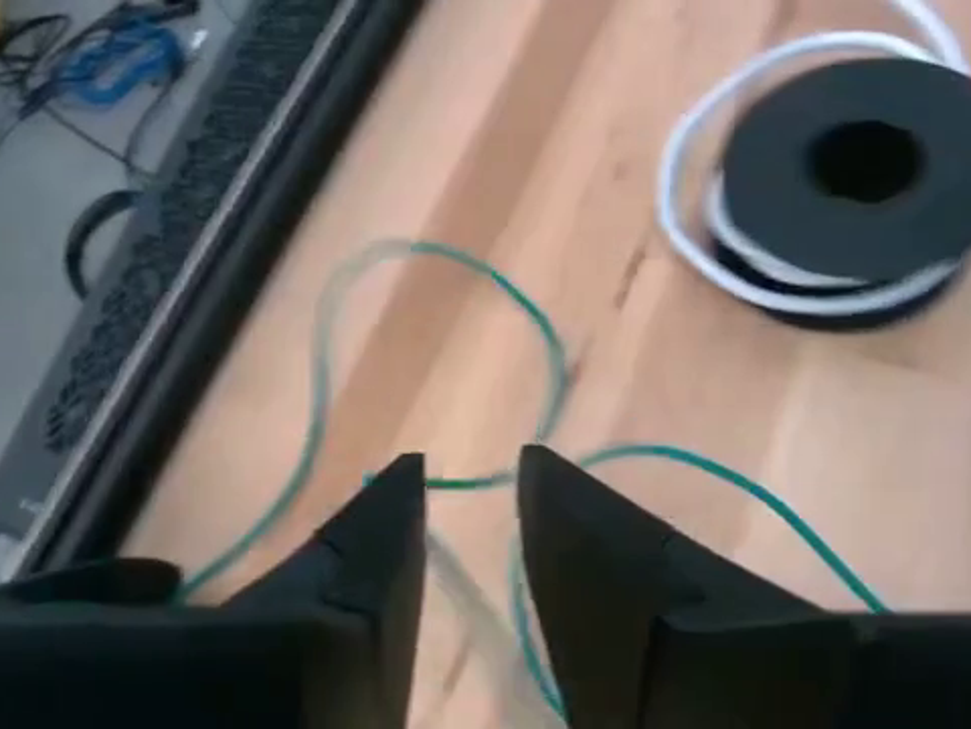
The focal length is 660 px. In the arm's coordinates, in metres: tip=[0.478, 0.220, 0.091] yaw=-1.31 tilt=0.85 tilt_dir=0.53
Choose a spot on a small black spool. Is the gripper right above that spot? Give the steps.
Small black spool: at (876, 152)
Spot straight below the gripper: (545, 571)
Error right in the picture ≈ 0.100 m
Error up in the picture ≈ 0.096 m
Picture right, in the arm's axes = (cos(yaw), sin(yaw)) = (cos(-1.31), sin(-1.31)) = (0.258, -0.966)
Picture up, in the arm's axes = (-sin(yaw), cos(yaw)) = (0.966, 0.258)
Move = error right * picture right + error up * picture up = 0.100 * (0.258, -0.966) + 0.096 * (0.966, 0.258) = (0.119, -0.072) m
Target = tip + move = (0.478, 0.220) + (0.119, -0.072) = (0.597, 0.148) m
Distance to move = sqrt(0.119^2 + (-0.072)^2) = 0.139 m
Lined up (within 0.02 m)? 0.139 >= 0.02, so no
